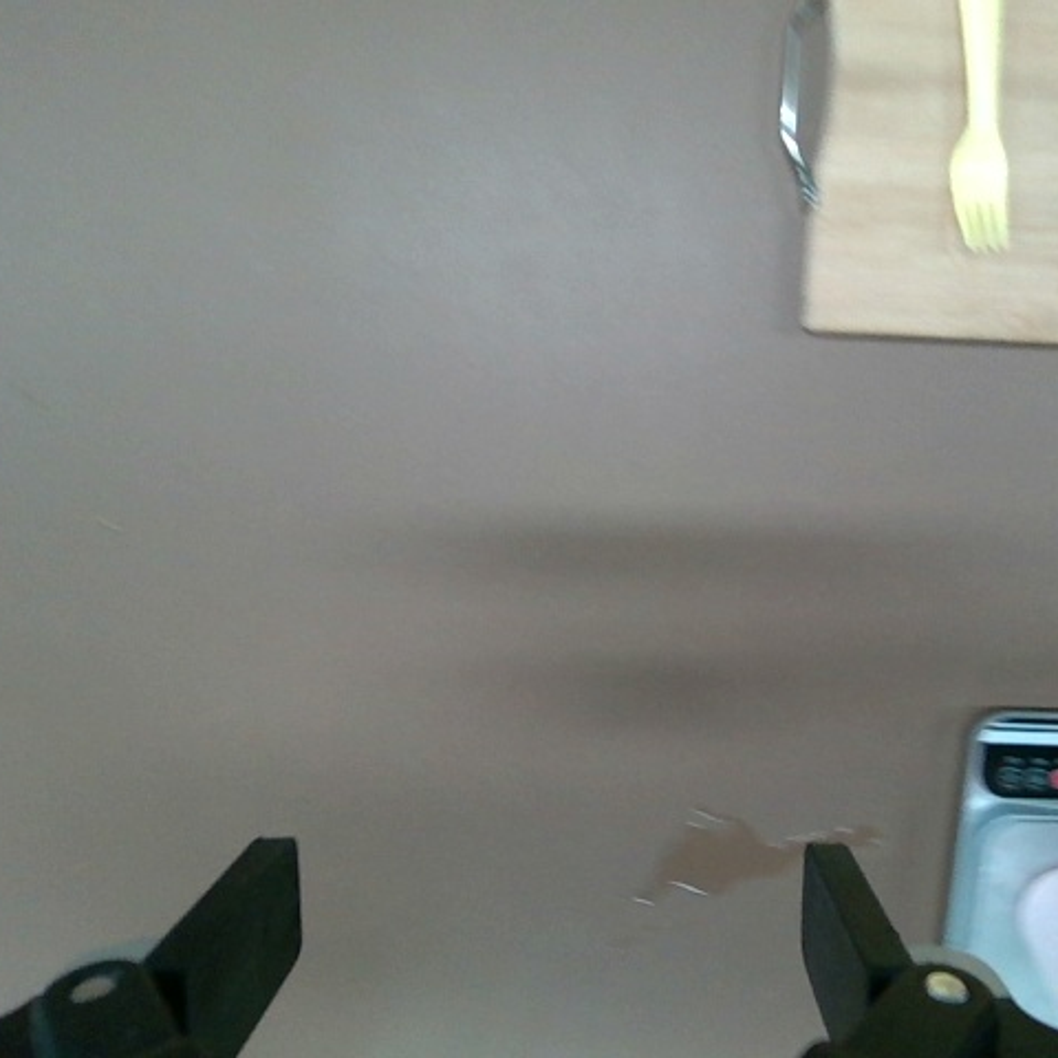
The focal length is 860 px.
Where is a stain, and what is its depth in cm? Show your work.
Location: (717, 854)
Endpoints: (661, 859), (872, 826)
Apparent size = √((872 - 661)² + (859 - 826)²) = 214 px
True size ≈ 12.6 cm
Depth = focal length × true size / apparent size = 860 × 12.6 / 214 = 50.6 cm
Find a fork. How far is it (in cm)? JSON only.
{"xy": [981, 159], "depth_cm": 41.5}
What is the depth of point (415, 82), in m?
0.424
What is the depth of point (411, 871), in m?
0.508
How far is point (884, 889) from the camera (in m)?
0.509
